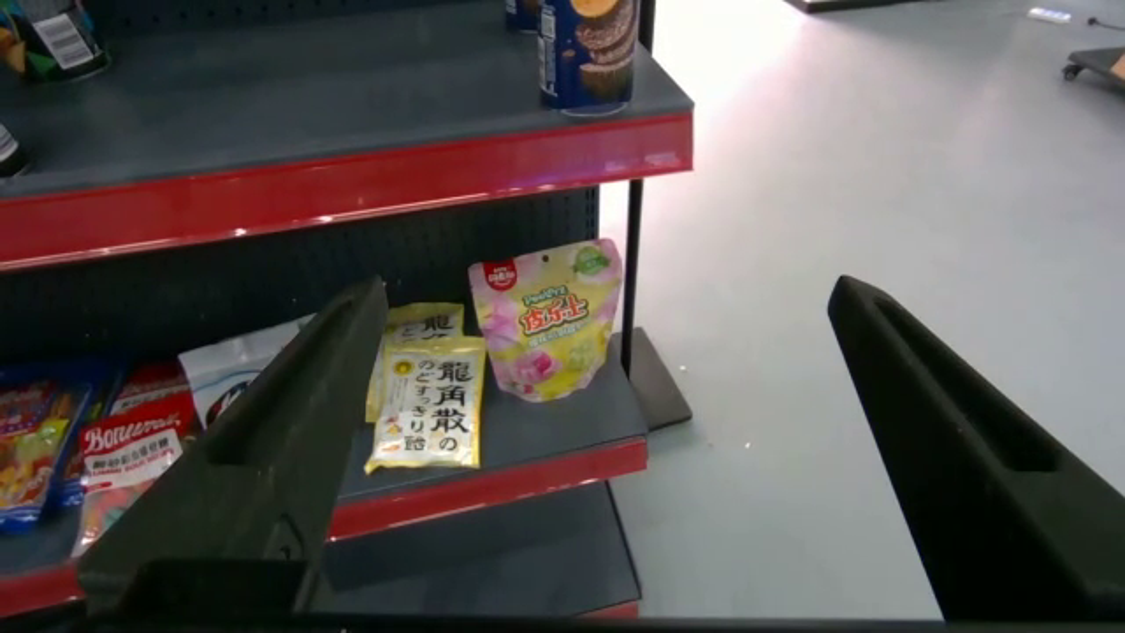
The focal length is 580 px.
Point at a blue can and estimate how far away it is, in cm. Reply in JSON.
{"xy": [587, 27], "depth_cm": 35.4}
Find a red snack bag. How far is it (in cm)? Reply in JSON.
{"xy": [134, 442], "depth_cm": 66.4}
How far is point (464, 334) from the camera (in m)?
0.816
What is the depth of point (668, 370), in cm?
142.8
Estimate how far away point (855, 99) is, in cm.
241.8
